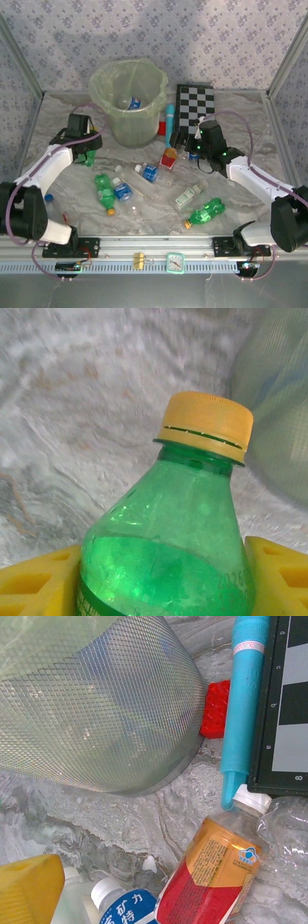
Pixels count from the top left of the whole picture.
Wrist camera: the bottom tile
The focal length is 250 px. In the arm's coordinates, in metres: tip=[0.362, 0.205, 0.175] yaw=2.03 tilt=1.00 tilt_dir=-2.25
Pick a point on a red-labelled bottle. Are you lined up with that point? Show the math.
Red-labelled bottle: at (212, 876)
Where the gripper would land if lowered straight down: (286, 875)
Offset right in the picture: about -0.038 m
Offset up in the picture: about -0.001 m
Picture right, in the arm's axes = (cos(yaw), sin(yaw)) = (cos(2.03), sin(2.03)) = (-0.443, 0.896)
Picture up, in the arm's axes = (-sin(yaw), cos(yaw)) = (-0.896, -0.443)
Move = offset right * picture right + offset up * picture up = -0.038 * (-0.443, 0.896) + (-0.001) * (-0.896, -0.443) = (0.018, -0.034) m
Goal = tip + move = (0.362, 0.205) + (0.018, -0.034) = (0.380, 0.171) m
Distance to move = sqrt(0.018^2 + (-0.034)^2) = 0.038 m
Lined up (within 0.02 m)? 0.038 >= 0.02, so no
